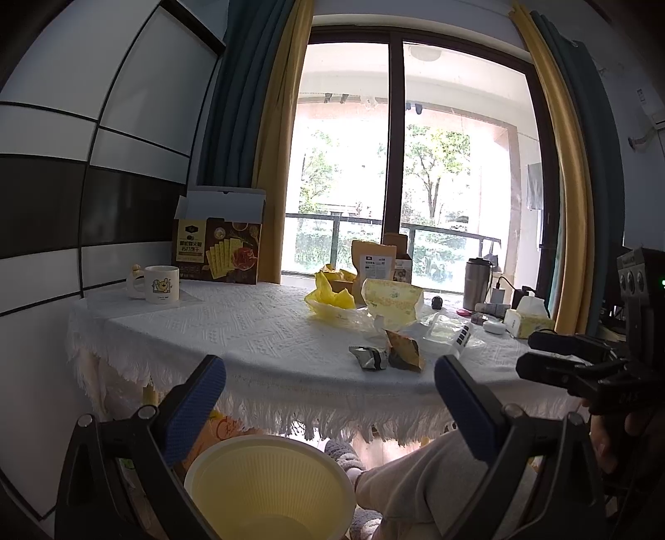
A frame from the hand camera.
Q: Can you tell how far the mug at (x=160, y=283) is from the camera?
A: 519 mm
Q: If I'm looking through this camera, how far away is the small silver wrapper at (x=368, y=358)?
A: 362 mm
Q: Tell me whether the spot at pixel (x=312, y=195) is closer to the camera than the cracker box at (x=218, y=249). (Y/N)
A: N
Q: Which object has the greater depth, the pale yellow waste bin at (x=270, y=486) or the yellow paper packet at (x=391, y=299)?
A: The yellow paper packet
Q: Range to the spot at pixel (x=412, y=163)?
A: 2312 mm
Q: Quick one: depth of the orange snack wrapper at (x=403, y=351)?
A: 357 mm
